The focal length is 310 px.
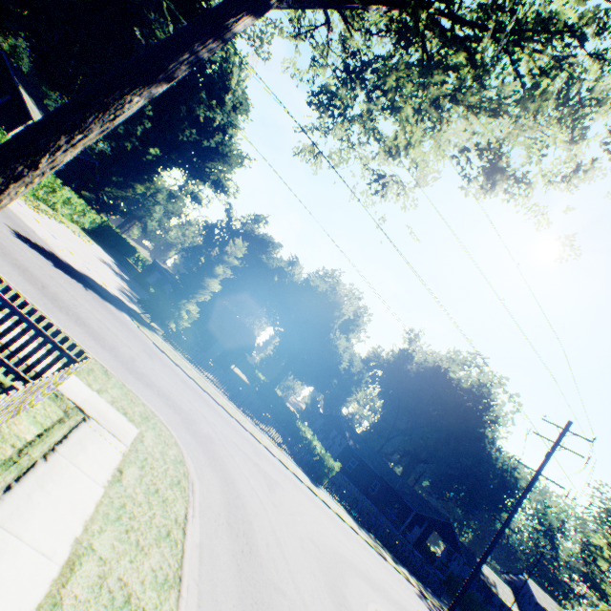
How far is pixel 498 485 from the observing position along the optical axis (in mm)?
51969

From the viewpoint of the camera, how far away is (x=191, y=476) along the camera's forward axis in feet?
28.0

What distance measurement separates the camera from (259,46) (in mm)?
39219

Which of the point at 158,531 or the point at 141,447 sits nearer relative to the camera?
the point at 158,531

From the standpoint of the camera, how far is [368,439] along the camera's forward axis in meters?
74.7

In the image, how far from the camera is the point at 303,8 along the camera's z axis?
6.06 m

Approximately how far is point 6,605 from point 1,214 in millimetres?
17352

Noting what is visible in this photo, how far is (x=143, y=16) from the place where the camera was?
31.5m

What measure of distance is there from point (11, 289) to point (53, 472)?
3.52 m

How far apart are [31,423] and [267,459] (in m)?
14.7

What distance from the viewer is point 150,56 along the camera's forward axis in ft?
15.4

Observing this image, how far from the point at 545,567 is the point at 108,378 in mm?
117155

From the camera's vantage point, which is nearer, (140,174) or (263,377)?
(140,174)

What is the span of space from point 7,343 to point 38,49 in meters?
41.9

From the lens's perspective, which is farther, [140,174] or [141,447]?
[140,174]

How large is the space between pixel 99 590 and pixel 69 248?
22499mm

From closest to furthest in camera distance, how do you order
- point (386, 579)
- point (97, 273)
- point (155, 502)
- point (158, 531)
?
point (158, 531), point (155, 502), point (386, 579), point (97, 273)

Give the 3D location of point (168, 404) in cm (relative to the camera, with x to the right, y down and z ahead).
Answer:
(-537, 387, 1198)

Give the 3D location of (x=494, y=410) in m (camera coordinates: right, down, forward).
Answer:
(37.17, 20.79, 60.22)

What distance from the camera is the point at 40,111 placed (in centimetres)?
3000

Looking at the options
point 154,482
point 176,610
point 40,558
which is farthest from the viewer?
point 154,482

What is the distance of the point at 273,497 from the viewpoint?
13227mm

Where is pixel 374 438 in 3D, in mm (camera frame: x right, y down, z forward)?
(16808, 32341, 74188)
